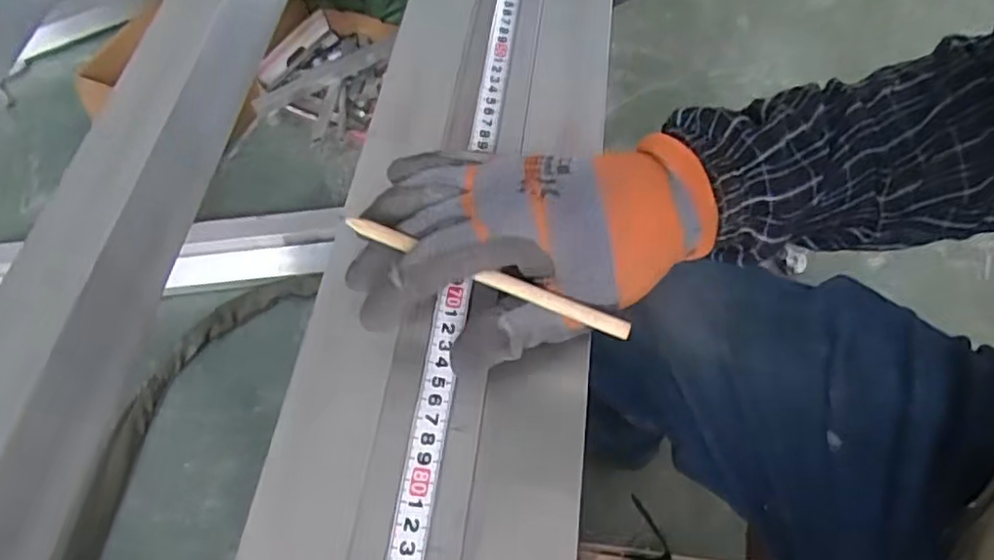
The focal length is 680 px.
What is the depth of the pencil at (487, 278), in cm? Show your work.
Opposite edges: (346, 222), (630, 332)
Physical span parallel to the image plane: about 14.7 cm
Apparent span = sqrt((630 - 346)^2 + (332 - 222)^2) = 305 px
Depth = focal length * physical span / apparent span = 680 * 14.7 / 305 = 32.8 cm
